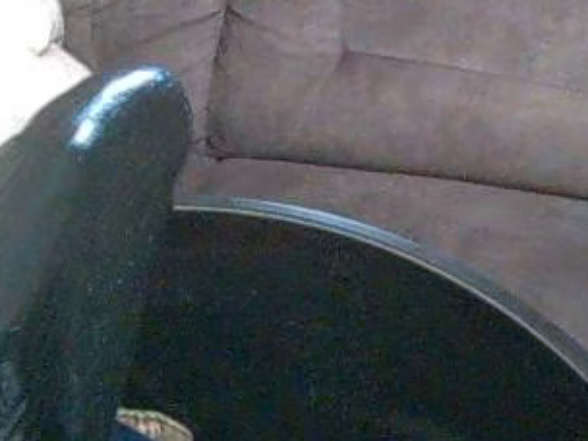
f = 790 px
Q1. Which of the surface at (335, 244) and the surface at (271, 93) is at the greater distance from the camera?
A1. The surface at (271, 93).

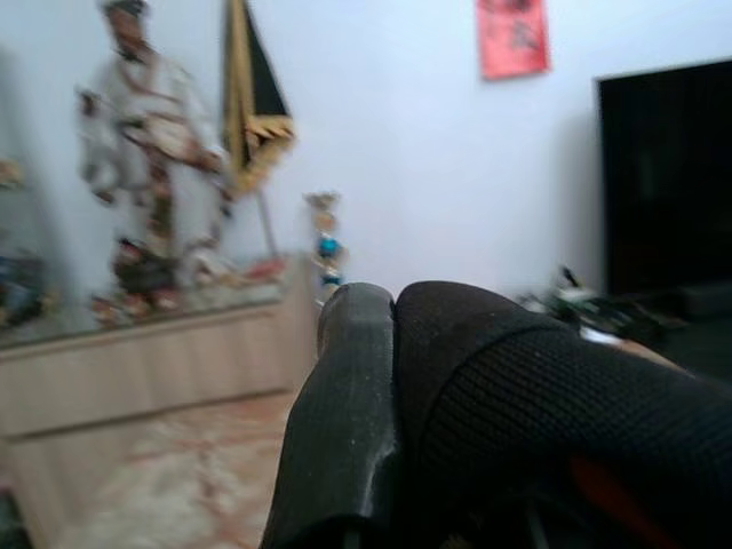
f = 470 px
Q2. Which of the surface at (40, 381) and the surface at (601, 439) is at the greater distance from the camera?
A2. The surface at (40, 381).

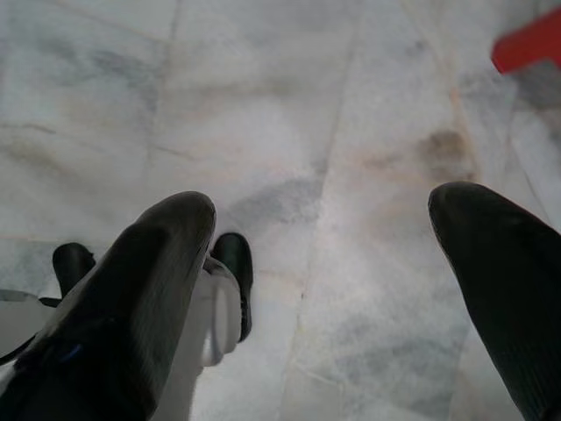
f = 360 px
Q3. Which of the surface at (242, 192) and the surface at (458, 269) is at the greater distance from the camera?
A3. The surface at (242, 192).

